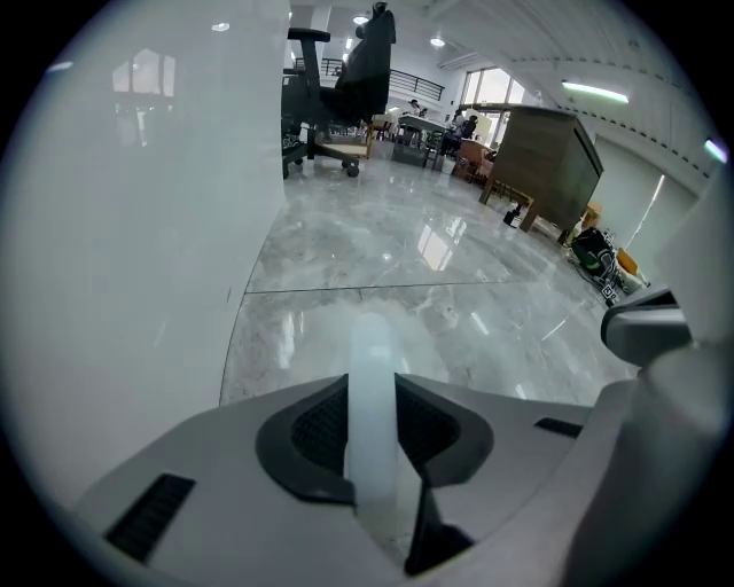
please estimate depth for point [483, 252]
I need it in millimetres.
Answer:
Maybe 419 millimetres.
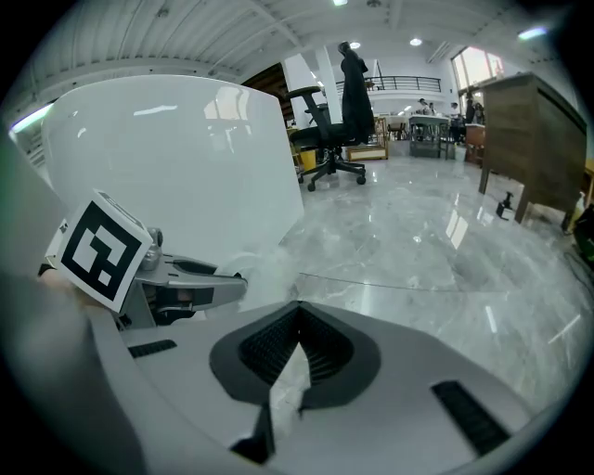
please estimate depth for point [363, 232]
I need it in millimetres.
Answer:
Maybe 483 millimetres.
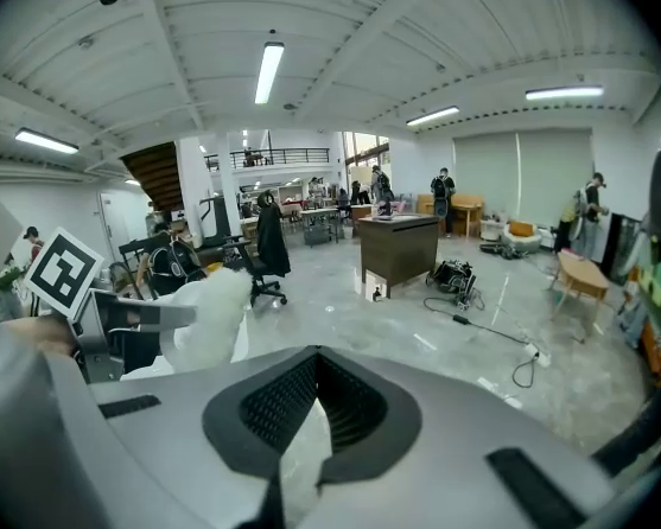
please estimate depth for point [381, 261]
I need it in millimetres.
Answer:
Maybe 1681 millimetres.
